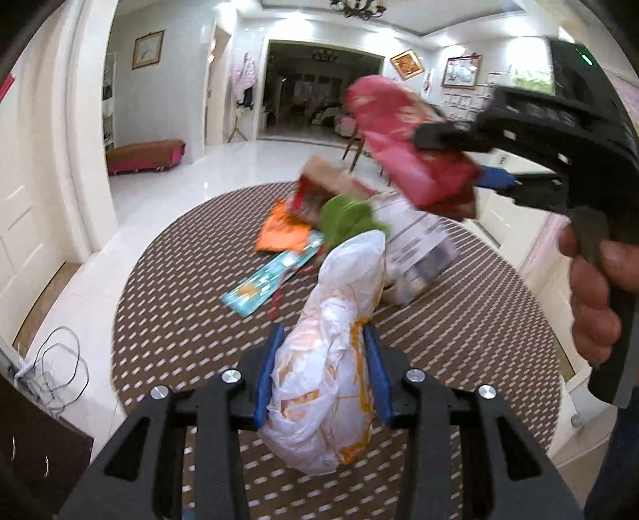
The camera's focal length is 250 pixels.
Which is nearer to the camera, would you say: the spot at pixel (236, 293) or the spot at pixel (315, 59)? Format: JSON
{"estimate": "spot at pixel (236, 293)"}
Which is nearer to the camera, would you say: the spot at pixel (380, 327) or the spot at pixel (307, 175)? Format: JSON
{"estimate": "spot at pixel (380, 327)"}
Which is nearer to the camera, would you say: the spot at pixel (294, 294) or the spot at pixel (298, 157)? Format: JSON
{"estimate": "spot at pixel (294, 294)"}
Work out how far the spot at pixel (485, 284) is from the camera's viewpoint. Report lengths in metres. Format: JSON
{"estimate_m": 0.277}
